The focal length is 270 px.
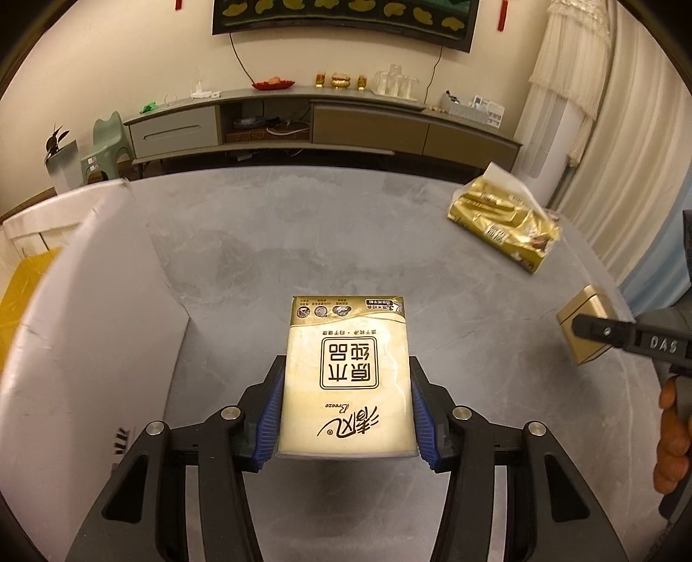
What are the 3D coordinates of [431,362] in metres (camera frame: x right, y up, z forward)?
(0.062, -0.050, 0.181)

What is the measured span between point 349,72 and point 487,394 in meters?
1.651

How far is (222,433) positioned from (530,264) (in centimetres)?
32.1

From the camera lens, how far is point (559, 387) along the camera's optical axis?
0.169m

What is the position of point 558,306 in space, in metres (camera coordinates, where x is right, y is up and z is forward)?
(0.244, -0.015, 0.233)

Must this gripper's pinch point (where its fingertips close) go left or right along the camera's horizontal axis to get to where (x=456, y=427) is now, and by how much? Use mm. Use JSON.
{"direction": "right", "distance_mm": 35}

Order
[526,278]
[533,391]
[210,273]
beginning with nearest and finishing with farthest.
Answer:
[533,391], [210,273], [526,278]

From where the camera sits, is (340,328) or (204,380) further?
(204,380)

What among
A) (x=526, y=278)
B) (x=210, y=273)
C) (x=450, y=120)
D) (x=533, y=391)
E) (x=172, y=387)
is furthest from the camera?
(x=450, y=120)

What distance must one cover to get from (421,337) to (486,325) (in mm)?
66

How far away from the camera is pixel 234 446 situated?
65 millimetres

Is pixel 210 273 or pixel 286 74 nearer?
pixel 210 273

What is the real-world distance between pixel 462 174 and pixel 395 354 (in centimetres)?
172.2

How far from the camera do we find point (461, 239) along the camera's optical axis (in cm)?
28.3

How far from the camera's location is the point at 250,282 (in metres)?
0.212

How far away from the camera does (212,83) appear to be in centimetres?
106.7

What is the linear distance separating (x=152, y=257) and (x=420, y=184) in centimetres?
35.8

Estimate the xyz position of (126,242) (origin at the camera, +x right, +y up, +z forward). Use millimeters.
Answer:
(-110, 25, 98)

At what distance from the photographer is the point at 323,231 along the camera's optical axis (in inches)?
10.42

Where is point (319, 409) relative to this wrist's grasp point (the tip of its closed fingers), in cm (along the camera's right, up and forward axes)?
(-1.0, -0.9, -3.7)

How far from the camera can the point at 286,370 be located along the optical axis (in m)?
0.104

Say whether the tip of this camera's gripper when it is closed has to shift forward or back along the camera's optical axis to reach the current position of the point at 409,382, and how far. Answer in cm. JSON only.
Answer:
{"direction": "back", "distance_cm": 3.1}

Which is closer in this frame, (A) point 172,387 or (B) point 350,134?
(A) point 172,387

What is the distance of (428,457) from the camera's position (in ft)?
0.230

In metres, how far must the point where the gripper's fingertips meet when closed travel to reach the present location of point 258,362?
0.071

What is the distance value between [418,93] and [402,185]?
4.523 ft

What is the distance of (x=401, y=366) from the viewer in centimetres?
10.3
